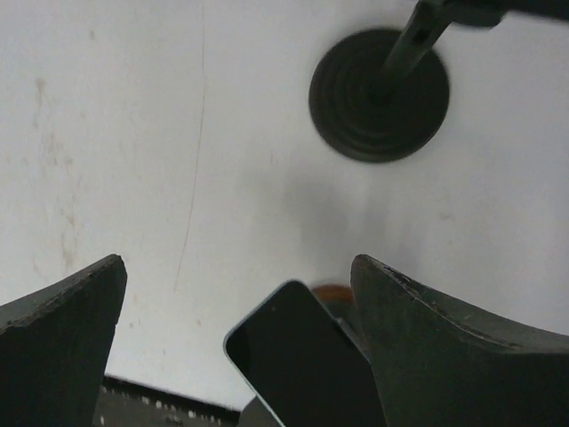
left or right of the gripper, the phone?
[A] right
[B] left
A
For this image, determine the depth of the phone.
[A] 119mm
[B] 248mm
B
